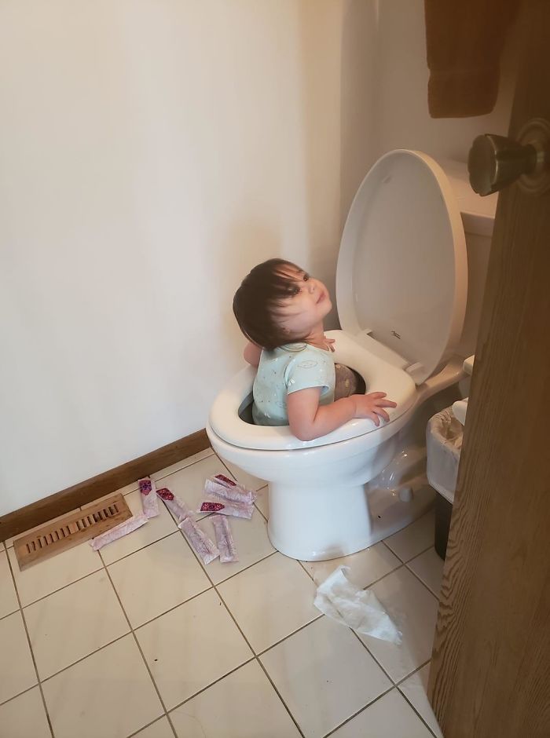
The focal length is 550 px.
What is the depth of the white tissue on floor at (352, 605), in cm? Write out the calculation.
Edges: (327, 577), (398, 643)
Real size ≈ 21.0 cm
Size in pixels = √((398 − 327)² + (643 − 577)²) = 97 px
Depth = focal length × real size / size in pixels = 550 × 21.0 / 97 = 119.1 cm
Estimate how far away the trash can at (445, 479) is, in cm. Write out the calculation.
Edges: (459, 400), (439, 556)
Real size ≈ 30.2 cm
Size in pixels = √((459 − 439)² + (556 − 400)²) = 157 px
Depth = focal length × real size / size in pixels = 550 × 30.2 / 157 = 105.8 cm
